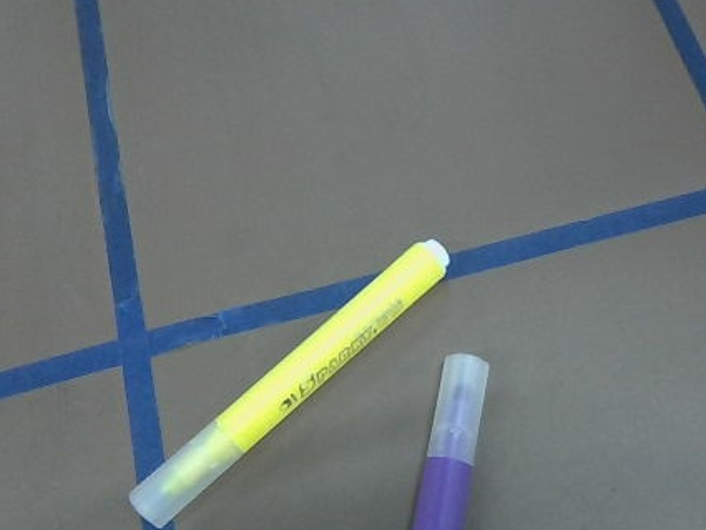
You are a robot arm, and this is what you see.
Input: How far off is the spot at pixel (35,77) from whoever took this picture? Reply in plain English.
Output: That's 13.1 in.
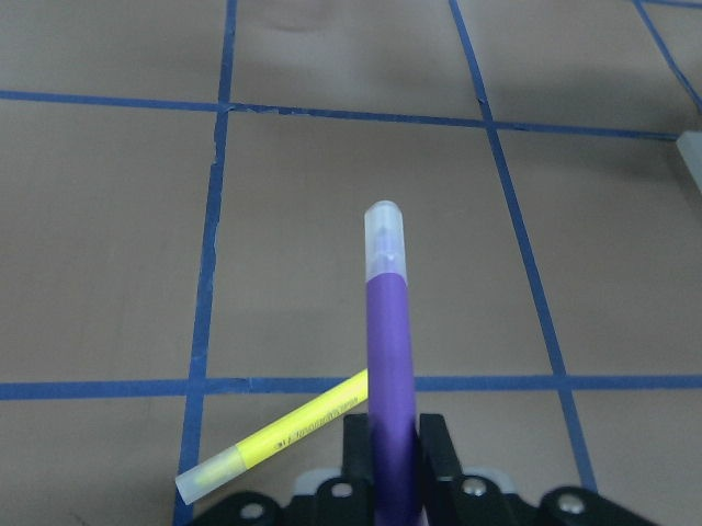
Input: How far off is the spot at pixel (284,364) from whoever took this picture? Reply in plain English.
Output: That's 12.9 in.
